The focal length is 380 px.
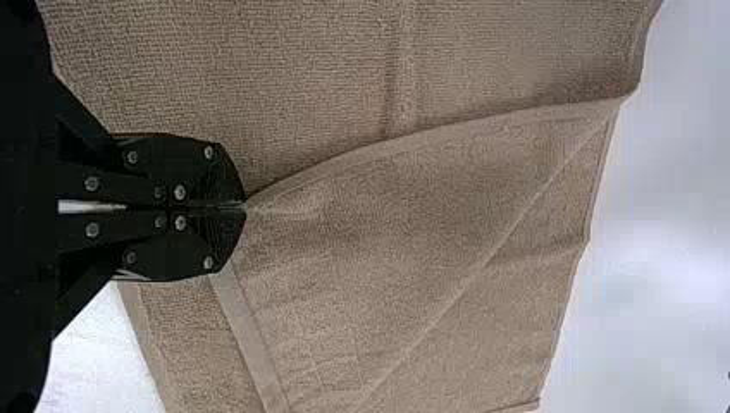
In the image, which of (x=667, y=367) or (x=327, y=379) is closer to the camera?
(x=327, y=379)

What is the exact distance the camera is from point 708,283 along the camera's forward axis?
41.2 cm

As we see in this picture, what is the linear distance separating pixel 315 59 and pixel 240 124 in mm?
51

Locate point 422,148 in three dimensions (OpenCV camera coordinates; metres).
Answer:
(0.031, -0.034, 0.226)

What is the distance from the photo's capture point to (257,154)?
20.1 centimetres

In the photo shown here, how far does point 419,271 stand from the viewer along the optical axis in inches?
10.14

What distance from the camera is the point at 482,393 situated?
1.156ft

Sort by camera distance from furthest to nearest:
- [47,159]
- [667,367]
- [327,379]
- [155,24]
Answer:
[667,367], [327,379], [155,24], [47,159]

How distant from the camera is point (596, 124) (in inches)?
9.92

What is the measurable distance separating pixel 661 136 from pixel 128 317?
40.3 cm

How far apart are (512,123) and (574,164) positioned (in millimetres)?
78

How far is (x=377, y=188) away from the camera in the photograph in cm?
22.7

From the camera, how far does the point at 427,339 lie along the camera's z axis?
301 mm

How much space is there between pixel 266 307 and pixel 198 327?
4.2cm

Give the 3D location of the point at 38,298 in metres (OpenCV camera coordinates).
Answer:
(-0.087, 0.025, 0.097)

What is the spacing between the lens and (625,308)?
0.380 meters

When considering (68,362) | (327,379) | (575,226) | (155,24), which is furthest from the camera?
(575,226)

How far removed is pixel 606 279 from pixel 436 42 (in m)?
0.286

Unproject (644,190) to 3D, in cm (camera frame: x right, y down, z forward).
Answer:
(23.5, -1.3, 31.8)

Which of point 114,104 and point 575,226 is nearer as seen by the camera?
point 114,104

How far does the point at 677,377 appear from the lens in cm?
47.8

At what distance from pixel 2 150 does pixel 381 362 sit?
25.0 centimetres

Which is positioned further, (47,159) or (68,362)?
(68,362)
